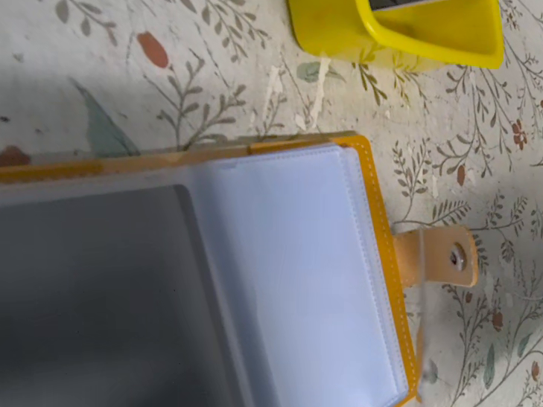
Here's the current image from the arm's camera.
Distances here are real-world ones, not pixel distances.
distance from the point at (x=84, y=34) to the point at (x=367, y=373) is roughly thirteen centimetres
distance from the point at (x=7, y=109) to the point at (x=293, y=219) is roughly eight centimetres
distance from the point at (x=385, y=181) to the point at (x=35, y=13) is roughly thirteen centimetres
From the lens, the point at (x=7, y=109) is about fourteen centimetres away.
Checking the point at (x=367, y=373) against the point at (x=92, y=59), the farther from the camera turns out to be the point at (x=367, y=373).
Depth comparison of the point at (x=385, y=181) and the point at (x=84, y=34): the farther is the point at (x=385, y=181).
